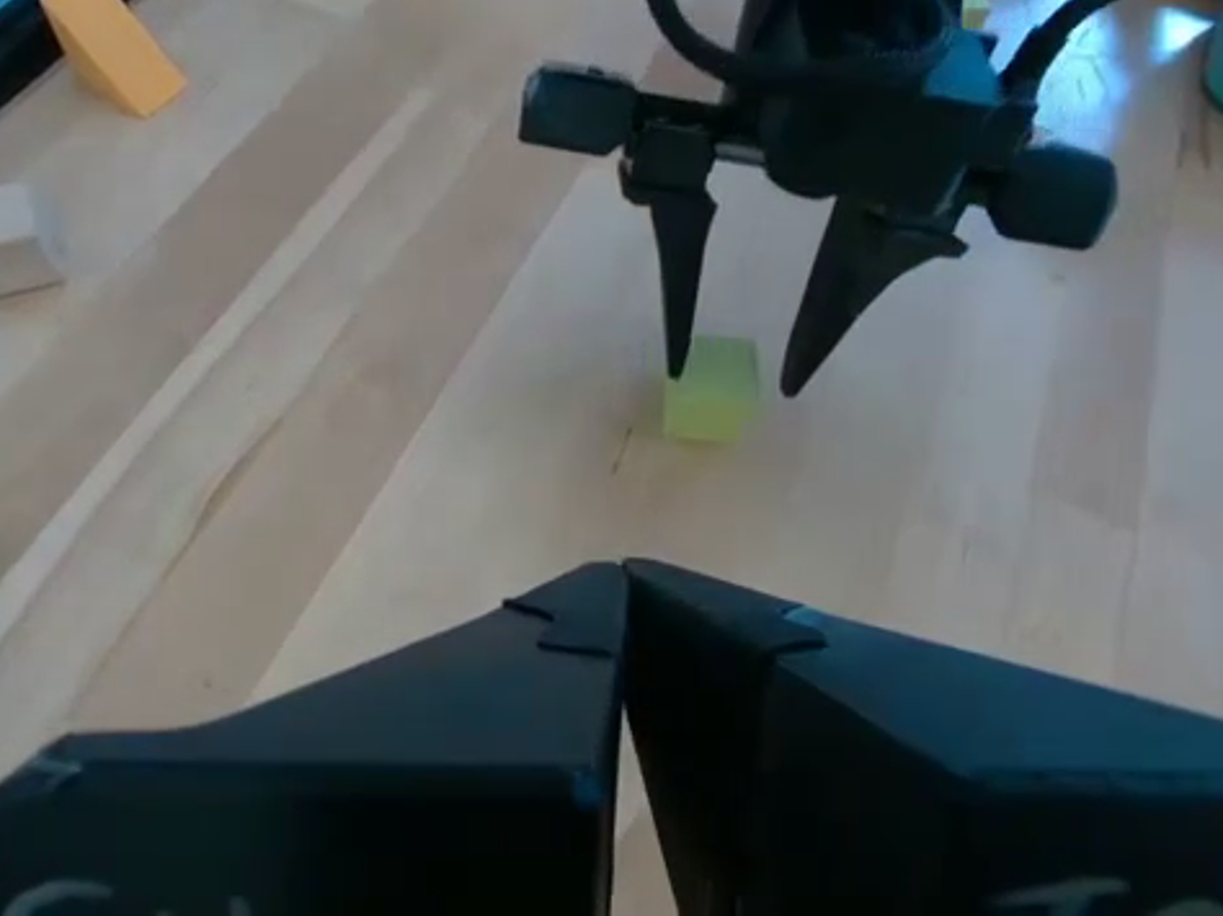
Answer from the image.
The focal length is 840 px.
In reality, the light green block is four centimetres wide.
